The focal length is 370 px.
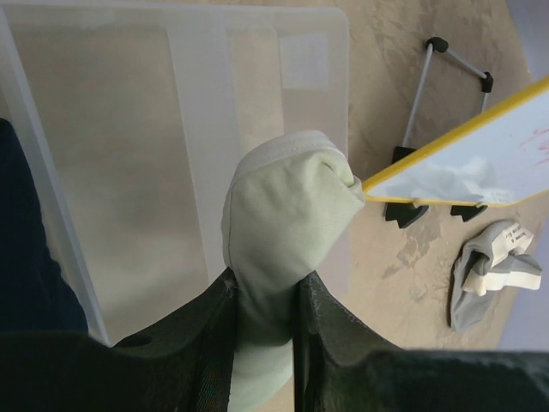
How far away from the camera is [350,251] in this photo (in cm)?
32.7

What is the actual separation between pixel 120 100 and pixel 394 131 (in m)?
0.233

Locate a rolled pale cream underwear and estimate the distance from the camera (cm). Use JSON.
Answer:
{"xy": [288, 207], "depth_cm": 11.6}

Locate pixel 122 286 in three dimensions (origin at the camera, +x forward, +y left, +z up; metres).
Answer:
(0.204, 0.082, -0.044)

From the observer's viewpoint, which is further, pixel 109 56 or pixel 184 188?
pixel 184 188

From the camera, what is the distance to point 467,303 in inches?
21.32

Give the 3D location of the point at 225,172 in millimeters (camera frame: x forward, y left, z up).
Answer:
(226, 30, 20)

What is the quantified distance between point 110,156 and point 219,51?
0.266 ft

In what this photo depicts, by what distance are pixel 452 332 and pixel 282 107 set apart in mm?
499

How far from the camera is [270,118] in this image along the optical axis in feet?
0.774

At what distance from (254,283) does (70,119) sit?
11.6 centimetres

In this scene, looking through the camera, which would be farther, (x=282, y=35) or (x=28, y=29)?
(x=282, y=35)

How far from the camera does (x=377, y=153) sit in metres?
0.319

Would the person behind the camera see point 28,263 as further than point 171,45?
No

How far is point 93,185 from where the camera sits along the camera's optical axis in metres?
0.182

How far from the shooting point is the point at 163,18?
182mm

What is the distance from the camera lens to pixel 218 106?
8.36 inches

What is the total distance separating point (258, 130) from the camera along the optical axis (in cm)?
23.3
